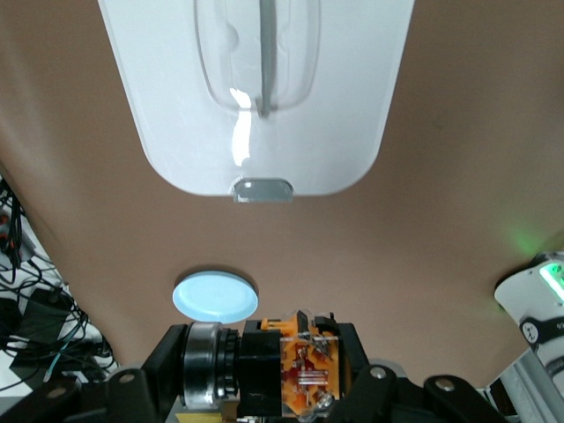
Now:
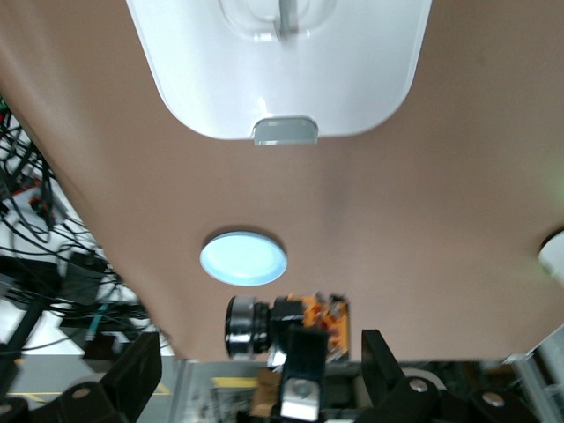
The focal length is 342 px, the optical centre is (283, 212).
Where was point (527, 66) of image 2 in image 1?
[476, 133]
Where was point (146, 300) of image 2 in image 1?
[111, 337]
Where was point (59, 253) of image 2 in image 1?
[19, 289]
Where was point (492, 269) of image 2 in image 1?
[452, 307]
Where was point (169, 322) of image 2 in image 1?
[134, 359]
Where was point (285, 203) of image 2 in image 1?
[259, 244]
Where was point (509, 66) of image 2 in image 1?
[462, 132]
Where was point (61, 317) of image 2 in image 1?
[15, 357]
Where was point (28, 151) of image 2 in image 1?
[1, 189]
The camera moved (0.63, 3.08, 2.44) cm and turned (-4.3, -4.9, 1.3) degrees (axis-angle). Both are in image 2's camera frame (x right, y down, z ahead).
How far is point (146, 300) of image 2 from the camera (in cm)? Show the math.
In image 1: (111, 337)
Lens distortion: small
With the camera's turn undone = (111, 337) rotated by (4.3, 4.9, -1.3) degrees = (152, 308)
Shift in y = 308 − 300 = 8 px, too small to triangulate
Depth by eye ≈ 92.1 cm
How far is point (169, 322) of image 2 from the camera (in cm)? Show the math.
In image 1: (134, 359)
Lens distortion: small
With the camera's turn undone = (134, 359) rotated by (4.3, 4.9, -1.3) degrees = (174, 328)
Shift in y = 328 − 322 = 6 px, too small to triangulate
Depth by eye ≈ 101.4 cm
